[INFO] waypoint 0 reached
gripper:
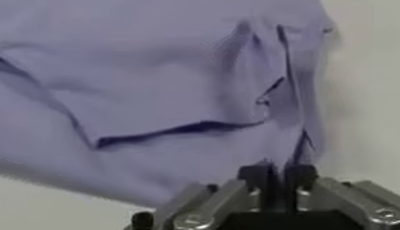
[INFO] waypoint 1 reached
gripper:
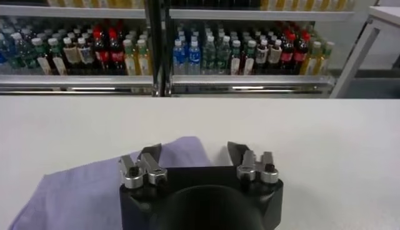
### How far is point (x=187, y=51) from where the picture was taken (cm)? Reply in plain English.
Measured from the camera, point (x=187, y=51) is 107.0 centimetres away.

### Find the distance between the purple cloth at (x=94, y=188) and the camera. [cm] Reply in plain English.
The distance from the camera to the purple cloth at (x=94, y=188) is 17.8 centimetres.

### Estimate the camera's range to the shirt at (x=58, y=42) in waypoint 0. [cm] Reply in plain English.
The scene depth at the shirt at (x=58, y=42) in waypoint 0 is 34.2 centimetres.

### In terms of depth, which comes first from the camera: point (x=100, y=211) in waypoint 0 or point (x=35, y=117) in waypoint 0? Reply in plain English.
Weighing point (x=100, y=211) in waypoint 0 against point (x=35, y=117) in waypoint 0 for camera distance, the nearer is point (x=100, y=211) in waypoint 0.

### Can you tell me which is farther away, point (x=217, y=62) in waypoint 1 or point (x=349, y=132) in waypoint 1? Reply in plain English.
Ranking point (x=217, y=62) in waypoint 1 and point (x=349, y=132) in waypoint 1 by depth, the farther comes out as point (x=217, y=62) in waypoint 1.

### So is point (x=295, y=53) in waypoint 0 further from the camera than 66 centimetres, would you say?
no

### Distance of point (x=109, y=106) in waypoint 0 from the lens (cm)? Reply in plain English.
The distance from the camera to point (x=109, y=106) in waypoint 0 is 28.3 centimetres.

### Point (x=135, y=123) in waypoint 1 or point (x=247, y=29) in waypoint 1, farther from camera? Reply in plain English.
Of the two, point (x=135, y=123) in waypoint 1 and point (x=247, y=29) in waypoint 1, the farther is point (x=247, y=29) in waypoint 1.

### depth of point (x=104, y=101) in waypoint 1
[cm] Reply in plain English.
Point (x=104, y=101) in waypoint 1 is at a depth of 27.0 centimetres.

